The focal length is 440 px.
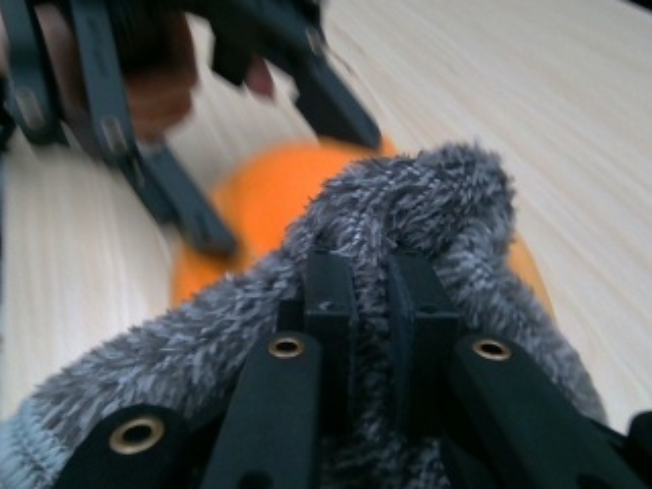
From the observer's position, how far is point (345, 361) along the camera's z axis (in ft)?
0.243

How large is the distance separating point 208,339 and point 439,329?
4.3 centimetres

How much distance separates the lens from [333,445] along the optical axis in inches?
3.19

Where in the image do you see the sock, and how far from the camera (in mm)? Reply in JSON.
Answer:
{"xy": [416, 235], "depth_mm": 96}

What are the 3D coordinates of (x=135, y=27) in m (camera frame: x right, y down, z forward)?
(-0.070, -0.080, 0.161)

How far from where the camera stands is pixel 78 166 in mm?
283

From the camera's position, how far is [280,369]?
6.3 centimetres

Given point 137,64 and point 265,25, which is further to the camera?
point 137,64

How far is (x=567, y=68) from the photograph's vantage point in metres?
0.385

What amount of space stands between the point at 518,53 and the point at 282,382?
428 mm

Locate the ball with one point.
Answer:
(280,204)

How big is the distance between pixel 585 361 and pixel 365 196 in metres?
0.164

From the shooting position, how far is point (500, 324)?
3.64 inches

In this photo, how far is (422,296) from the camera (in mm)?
77

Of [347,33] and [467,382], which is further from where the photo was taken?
[347,33]

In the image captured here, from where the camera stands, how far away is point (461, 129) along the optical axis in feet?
1.051

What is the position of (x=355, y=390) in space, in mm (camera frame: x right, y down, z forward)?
(6, 28, 84)

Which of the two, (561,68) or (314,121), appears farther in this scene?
(561,68)
